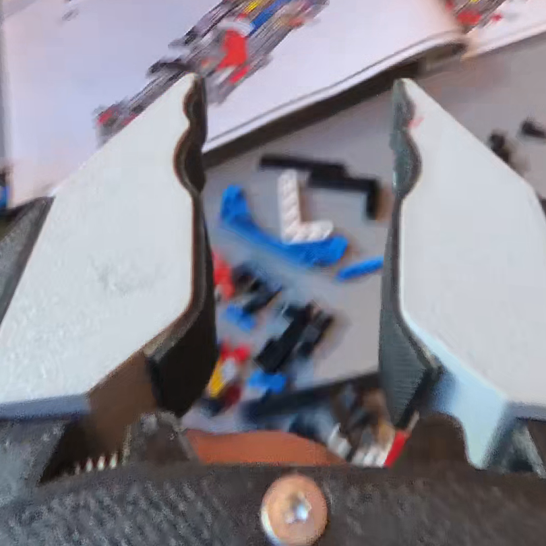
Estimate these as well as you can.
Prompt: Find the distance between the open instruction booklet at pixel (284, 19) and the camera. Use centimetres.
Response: 30.8 centimetres.

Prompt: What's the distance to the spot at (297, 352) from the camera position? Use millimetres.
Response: 268 millimetres.

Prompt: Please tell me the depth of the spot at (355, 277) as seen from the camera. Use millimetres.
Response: 279 millimetres.

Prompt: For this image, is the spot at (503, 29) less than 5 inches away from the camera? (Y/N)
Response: N.

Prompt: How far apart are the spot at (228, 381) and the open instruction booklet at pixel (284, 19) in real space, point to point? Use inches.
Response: 8.2 inches.

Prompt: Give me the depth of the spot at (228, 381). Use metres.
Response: 0.268 metres.

